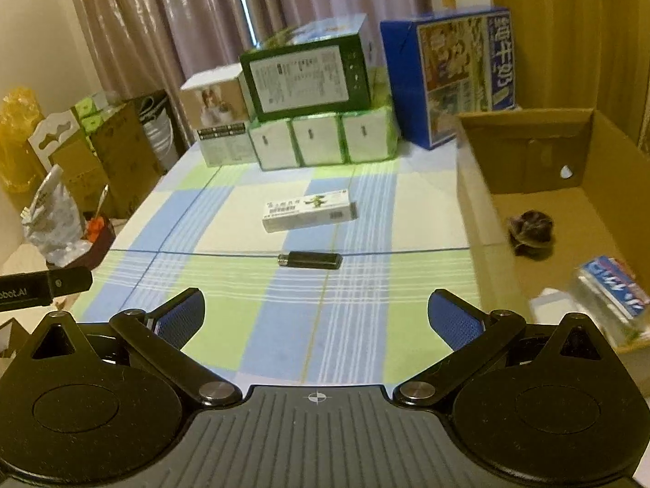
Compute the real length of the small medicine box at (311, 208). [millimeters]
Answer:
Somewhere around 131 mm.
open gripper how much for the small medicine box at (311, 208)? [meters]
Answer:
Something like 0.044 m.
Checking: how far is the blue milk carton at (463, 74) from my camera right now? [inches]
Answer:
The blue milk carton at (463, 74) sits about 21.0 in away.
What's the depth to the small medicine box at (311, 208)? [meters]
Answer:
0.474 m, roughly.
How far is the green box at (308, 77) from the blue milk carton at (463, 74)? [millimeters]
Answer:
That's roughly 272 mm.
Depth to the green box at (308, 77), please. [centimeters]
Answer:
The depth is 51.8 cm.
